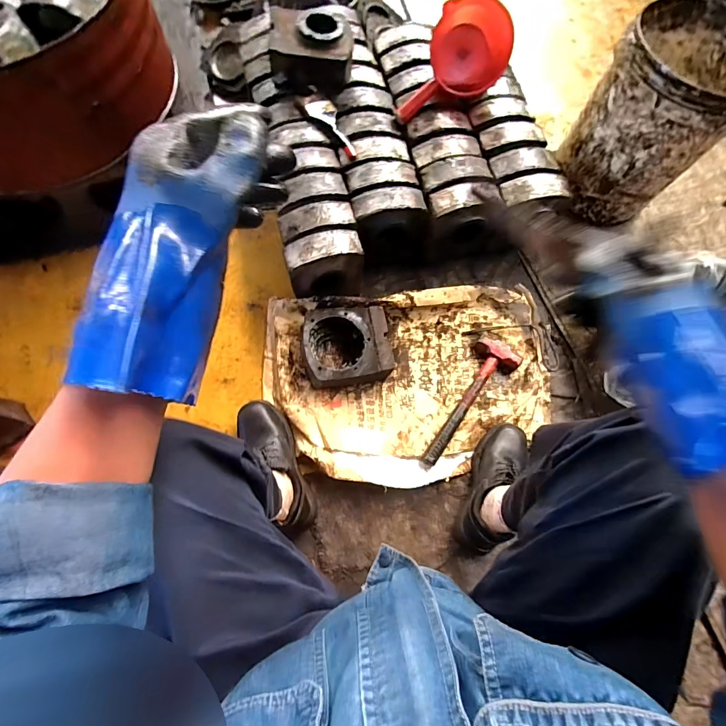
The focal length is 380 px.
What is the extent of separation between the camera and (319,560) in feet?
2.388

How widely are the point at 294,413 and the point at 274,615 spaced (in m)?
0.435

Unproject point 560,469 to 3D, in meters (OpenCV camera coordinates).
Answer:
(0.235, 0.127, 0.452)

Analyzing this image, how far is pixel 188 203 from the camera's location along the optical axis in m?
0.233

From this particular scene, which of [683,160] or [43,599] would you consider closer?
[43,599]

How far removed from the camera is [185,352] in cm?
24.3

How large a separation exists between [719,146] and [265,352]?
4.327 ft

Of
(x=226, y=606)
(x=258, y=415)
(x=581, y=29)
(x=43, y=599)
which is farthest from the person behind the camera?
(x=581, y=29)

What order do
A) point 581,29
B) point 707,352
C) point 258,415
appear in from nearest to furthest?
point 707,352
point 258,415
point 581,29

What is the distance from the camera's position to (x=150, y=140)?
235 mm

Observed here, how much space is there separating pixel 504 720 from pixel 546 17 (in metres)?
1.713

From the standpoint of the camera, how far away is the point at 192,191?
0.231 m

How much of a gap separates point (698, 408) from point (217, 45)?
1.324m

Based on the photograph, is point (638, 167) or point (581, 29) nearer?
point (638, 167)

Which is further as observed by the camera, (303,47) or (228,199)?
(303,47)

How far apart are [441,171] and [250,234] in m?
0.459

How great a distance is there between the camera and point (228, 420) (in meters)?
0.804

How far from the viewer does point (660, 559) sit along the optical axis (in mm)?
338

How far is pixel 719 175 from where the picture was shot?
3.309ft

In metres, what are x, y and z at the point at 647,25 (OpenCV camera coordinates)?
(0.588, -0.698, 0.794)

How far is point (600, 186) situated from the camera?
876 mm

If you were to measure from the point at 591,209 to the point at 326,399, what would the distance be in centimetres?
79.3

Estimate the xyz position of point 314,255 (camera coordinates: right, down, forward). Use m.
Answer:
(-0.094, -0.207, 0.727)
